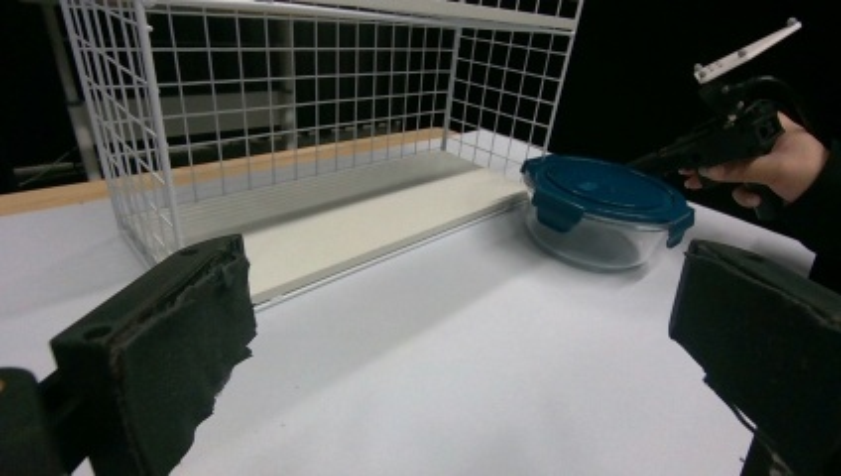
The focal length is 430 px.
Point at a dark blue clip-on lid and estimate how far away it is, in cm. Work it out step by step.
Pixel: (600, 203)
Opposite edges: (529, 188), (692, 211)
Apparent span = √((692 - 529)² + (211 - 188)²) = 165 px
Physical span ≈ 14.6 cm
Depth = focal length × physical span / apparent span = 430 × 14.6 / 165 = 38.0 cm
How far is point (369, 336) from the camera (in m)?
0.29
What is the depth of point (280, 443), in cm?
21.3
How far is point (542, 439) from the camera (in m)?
0.23
